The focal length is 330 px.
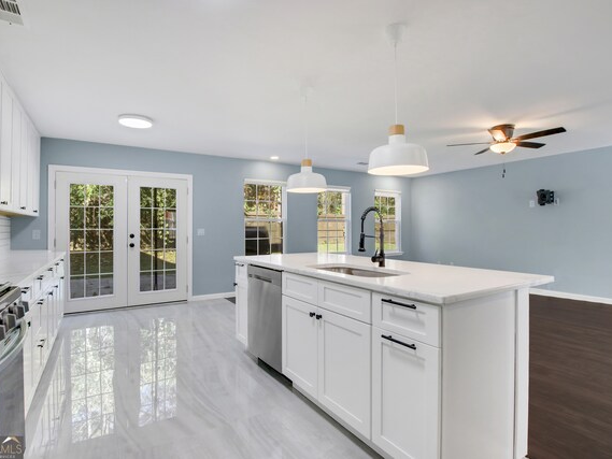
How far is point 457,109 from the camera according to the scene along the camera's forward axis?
3588 mm

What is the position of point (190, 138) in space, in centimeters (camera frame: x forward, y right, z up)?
(456, -161, 127)

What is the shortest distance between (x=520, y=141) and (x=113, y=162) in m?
5.50

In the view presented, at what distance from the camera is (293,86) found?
9.70 feet

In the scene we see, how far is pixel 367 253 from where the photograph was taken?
802 centimetres

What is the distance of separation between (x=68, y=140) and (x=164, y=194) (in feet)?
4.69

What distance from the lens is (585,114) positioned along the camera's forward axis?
3.78 metres

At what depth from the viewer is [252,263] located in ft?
9.76

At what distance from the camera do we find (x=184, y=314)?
4534mm

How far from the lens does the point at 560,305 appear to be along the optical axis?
5.13m

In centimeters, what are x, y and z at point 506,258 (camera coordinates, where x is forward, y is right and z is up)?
(662, 395, -57)

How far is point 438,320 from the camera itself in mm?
1398

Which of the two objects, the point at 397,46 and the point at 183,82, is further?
the point at 183,82

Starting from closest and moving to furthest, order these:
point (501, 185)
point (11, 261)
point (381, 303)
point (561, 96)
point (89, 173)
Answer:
point (381, 303) → point (11, 261) → point (561, 96) → point (89, 173) → point (501, 185)

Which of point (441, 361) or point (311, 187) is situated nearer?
point (441, 361)

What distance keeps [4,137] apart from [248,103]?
6.86 feet

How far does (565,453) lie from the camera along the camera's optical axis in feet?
5.97

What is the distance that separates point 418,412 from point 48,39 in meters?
3.14

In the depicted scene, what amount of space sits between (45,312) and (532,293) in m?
7.12

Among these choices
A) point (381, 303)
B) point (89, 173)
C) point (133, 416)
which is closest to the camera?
point (381, 303)

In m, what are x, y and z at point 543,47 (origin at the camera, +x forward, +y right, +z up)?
(2.38, 1.68, 1.29)

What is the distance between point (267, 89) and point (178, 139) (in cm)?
215

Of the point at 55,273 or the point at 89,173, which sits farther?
the point at 89,173
